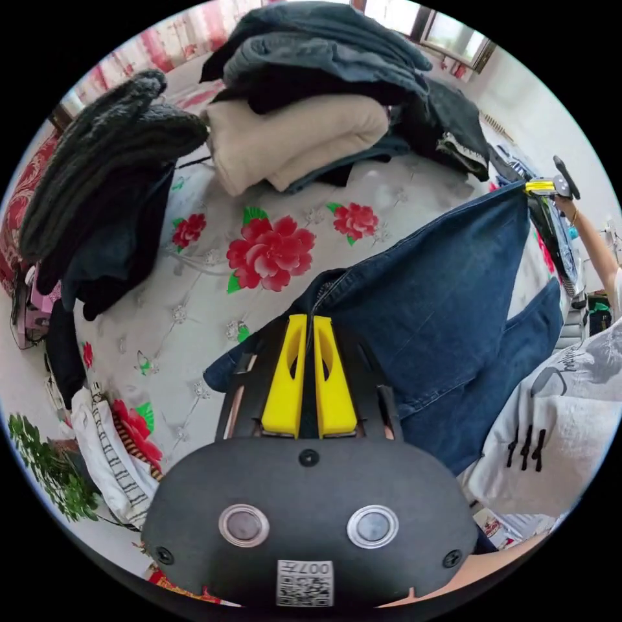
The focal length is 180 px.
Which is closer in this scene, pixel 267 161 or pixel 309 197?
pixel 267 161

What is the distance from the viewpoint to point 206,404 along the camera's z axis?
0.853ft

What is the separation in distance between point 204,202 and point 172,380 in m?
0.355

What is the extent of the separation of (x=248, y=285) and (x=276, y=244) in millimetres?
82

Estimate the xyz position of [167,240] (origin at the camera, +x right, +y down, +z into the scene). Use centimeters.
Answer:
(-30.2, -15.7, 28.5)

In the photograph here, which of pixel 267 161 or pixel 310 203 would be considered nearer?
pixel 267 161

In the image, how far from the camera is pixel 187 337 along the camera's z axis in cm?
27.0

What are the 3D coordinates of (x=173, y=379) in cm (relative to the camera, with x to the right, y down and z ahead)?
(-25.6, 11.6, 26.2)

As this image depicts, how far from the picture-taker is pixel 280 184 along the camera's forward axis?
25.0 centimetres

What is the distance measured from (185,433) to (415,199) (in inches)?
25.98

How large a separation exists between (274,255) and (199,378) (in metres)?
0.245

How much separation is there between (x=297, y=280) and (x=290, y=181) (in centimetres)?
17.0

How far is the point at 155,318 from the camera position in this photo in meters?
0.271

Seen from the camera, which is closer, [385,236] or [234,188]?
[234,188]

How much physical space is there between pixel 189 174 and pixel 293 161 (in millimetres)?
307

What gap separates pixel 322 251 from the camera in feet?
0.942

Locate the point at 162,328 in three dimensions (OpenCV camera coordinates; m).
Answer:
(-0.282, 0.024, 0.270)

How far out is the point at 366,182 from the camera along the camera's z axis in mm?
302

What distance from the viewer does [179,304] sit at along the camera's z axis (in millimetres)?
275

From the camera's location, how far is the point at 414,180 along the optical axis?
0.307 meters

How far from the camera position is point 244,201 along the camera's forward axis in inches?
11.53
